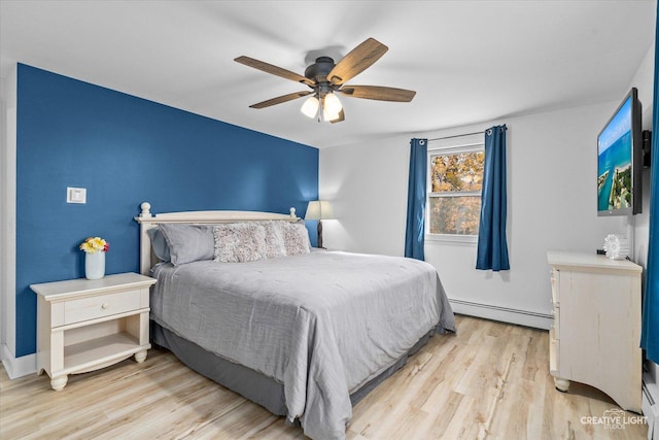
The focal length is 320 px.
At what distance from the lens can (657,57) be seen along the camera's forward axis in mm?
1389

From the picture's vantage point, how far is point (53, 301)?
6.84 feet

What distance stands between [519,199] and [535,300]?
1085 mm

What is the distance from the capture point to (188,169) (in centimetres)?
337

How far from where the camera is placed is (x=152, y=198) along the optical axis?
308 cm

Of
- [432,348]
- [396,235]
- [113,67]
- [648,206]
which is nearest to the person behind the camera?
[648,206]

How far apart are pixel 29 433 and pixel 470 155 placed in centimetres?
441

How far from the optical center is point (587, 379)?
202 cm

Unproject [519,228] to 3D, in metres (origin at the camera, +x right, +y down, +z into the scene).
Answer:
(2.07, 0.09, 3.45)

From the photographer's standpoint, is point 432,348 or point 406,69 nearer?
point 406,69

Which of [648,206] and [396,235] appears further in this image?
[396,235]

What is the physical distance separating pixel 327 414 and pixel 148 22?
2337 mm

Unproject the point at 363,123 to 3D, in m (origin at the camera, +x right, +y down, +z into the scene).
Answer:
(0.41, -1.14, 3.73)

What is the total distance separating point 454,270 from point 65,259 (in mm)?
3897

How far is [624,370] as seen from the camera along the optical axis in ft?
6.26

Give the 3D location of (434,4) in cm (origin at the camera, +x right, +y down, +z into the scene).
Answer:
(54, -111, 164)

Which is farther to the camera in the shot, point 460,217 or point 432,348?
point 460,217

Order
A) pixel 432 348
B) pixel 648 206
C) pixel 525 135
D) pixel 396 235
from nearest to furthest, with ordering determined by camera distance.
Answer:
1. pixel 648 206
2. pixel 432 348
3. pixel 525 135
4. pixel 396 235

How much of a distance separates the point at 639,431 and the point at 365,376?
59.1 inches

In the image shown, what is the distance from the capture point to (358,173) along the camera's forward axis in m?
4.71

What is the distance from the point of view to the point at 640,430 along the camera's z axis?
1732mm

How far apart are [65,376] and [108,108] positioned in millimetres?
2126

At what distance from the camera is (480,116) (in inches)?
135
